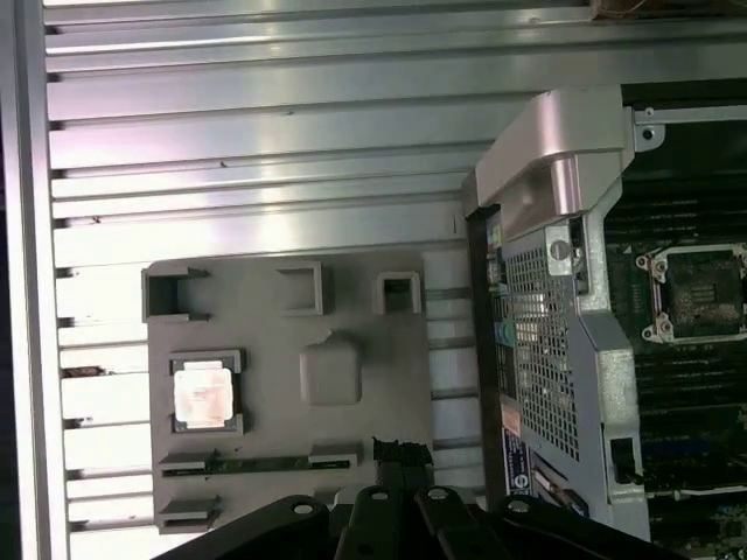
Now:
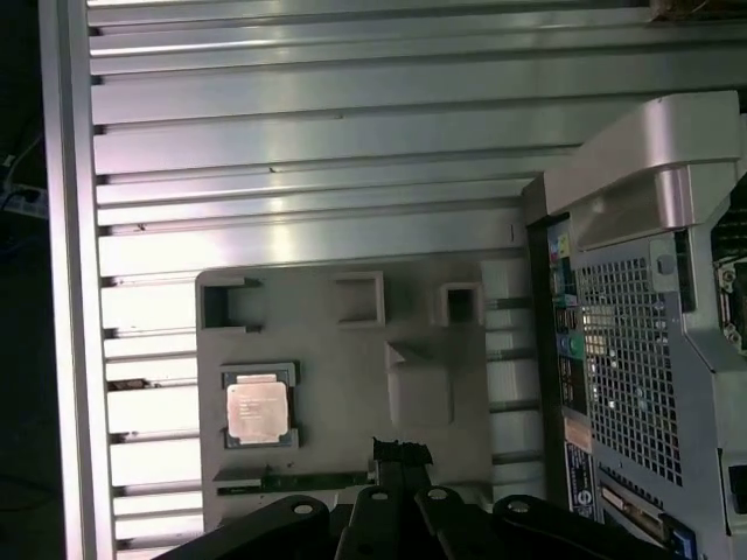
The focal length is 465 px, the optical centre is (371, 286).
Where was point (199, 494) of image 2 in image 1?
[149, 477]
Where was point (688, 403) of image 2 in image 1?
[581, 381]
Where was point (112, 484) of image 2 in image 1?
[66, 468]
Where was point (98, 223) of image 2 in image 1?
[54, 216]
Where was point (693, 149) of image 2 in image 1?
[582, 140]
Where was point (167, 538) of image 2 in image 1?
[121, 520]
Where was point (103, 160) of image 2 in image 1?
[59, 155]
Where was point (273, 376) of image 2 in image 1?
[219, 363]
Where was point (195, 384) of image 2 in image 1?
[146, 371]
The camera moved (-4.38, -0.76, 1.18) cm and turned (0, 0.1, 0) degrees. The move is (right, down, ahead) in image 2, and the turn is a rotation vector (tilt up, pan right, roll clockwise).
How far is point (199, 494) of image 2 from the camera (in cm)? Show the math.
In image 1: (149, 477)
Lens distortion: small
Corrected for the turn = (149, 477) rotated by (0, -0.1, 0) degrees = (148, 477)
Shift in x = 148 - 199 = -51 px
Pixels from centre = 148 - 371 = -223 px
Depth = (focal length * move right - pixels from centre * move ahead) / shift = (465 * (-4.38) - (-223) * 1.18) / (-51) = (-2036.7 - (-263.14)) / (-51) = -1773.56 / (-51) = 34.8 cm
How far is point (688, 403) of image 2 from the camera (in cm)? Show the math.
In image 1: (581, 381)
Lens distortion: small
Corrected for the turn = (581, 381) rotated by (0, -0.1, 0) degrees = (580, 381)
Shift in x = 580 - 688 = -108 px
Pixels from centre = 580 - 371 = 209 px
Depth = (focal length * move right - pixels from centre * move ahead) / shift = (465 * (-4.38) - 209 * 1.18) / (-108) = (-2036.7 - 246.62) / (-108) = -2283.32 / (-108) = 21.1 cm
